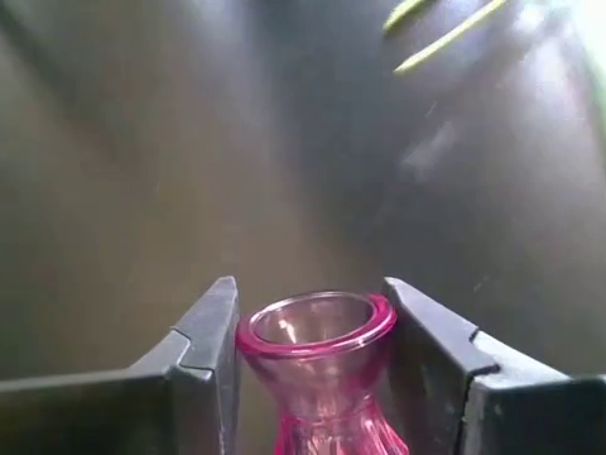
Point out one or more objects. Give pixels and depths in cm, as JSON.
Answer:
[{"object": "small pink vase", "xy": [318, 331], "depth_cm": 10.3}]

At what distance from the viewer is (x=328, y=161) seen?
25.0 centimetres

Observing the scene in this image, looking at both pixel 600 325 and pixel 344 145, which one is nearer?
pixel 600 325

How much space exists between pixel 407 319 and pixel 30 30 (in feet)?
1.42

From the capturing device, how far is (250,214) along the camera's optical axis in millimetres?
241

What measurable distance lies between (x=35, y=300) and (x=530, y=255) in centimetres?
27.4

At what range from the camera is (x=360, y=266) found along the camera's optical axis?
21.7 cm

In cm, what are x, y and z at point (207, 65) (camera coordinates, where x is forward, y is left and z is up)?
(30.5, 7.2, 12.2)

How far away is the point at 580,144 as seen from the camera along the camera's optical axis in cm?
23.1

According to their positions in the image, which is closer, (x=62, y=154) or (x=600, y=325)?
(x=600, y=325)

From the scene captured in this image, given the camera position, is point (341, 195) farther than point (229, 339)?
Yes

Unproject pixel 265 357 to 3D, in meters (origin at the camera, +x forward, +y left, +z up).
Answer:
(0.079, 0.007, -0.025)

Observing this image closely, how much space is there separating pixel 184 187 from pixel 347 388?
7.95 inches

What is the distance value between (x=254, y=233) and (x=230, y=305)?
15.0 centimetres

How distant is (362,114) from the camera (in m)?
0.26

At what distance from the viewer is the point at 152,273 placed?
232 mm

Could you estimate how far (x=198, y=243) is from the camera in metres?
0.24

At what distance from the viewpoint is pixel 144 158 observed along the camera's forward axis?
272 millimetres
